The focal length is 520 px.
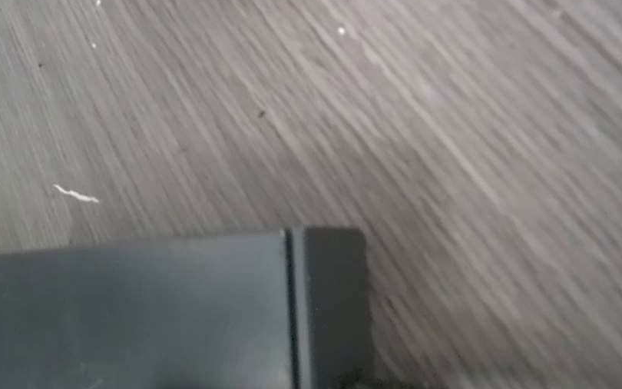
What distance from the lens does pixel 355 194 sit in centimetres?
10.9

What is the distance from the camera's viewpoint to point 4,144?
0.17 m

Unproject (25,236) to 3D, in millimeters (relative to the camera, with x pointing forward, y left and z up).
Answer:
(164, 97, -13)

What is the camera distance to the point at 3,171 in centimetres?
17.4

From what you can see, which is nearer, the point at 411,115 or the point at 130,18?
the point at 411,115

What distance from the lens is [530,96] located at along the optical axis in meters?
0.09

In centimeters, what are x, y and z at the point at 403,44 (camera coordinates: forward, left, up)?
(10.6, -1.8, 2.8)

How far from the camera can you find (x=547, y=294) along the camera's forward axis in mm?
91

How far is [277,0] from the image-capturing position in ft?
0.40

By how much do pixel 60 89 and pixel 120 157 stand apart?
0.129 ft

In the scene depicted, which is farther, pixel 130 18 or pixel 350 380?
pixel 130 18

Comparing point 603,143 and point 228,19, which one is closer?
point 603,143

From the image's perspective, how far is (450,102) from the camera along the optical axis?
0.10 m

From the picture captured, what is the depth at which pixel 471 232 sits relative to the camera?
0.320 feet

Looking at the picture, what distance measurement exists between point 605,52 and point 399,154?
0.04 meters

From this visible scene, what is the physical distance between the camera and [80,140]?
0.15 m

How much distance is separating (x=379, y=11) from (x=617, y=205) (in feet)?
0.18

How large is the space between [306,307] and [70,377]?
60 mm

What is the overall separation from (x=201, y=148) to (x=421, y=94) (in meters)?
0.06

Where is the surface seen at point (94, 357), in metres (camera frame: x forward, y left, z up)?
(0.104, 0.046, -0.032)

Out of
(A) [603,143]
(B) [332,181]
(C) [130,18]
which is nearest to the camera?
(A) [603,143]

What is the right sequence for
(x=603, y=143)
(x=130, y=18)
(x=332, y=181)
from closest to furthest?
(x=603, y=143), (x=332, y=181), (x=130, y=18)
